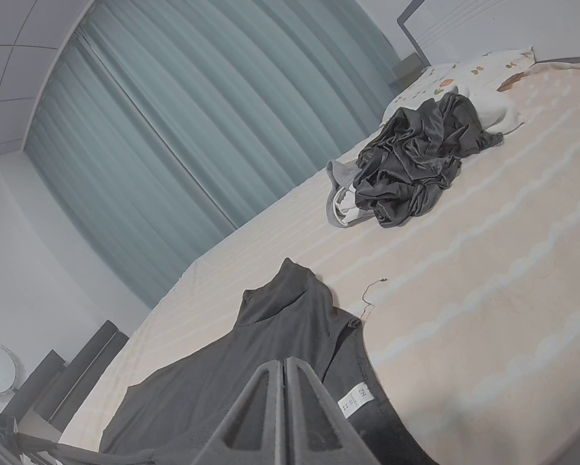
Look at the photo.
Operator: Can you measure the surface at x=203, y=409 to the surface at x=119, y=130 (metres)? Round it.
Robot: It comes to 2.14 m.
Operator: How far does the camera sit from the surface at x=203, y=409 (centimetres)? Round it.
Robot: Close to 25 cm.
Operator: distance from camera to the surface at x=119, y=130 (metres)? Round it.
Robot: About 1.51 m.
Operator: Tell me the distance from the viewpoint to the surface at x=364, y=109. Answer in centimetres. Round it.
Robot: It's about 144 cm away.
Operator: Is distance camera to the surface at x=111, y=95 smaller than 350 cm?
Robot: Yep.
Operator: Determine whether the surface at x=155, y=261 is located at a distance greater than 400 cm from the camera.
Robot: Nope.
